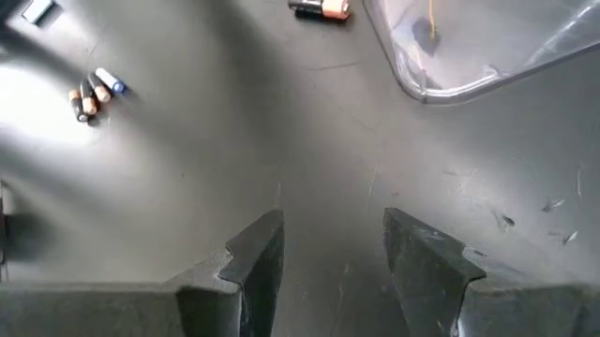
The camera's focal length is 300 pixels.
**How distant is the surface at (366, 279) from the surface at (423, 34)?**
About 14.7 cm apart.

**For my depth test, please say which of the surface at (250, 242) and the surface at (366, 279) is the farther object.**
The surface at (366, 279) lies farther out.

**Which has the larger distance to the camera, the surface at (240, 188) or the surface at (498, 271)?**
The surface at (240, 188) lies farther out.

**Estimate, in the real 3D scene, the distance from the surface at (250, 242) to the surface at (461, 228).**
Just about 11.0 cm.

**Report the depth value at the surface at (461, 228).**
Depth: 14.1 cm.

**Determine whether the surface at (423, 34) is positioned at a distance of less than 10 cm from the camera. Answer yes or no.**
No

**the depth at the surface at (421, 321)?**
Approximately 7.8 cm.

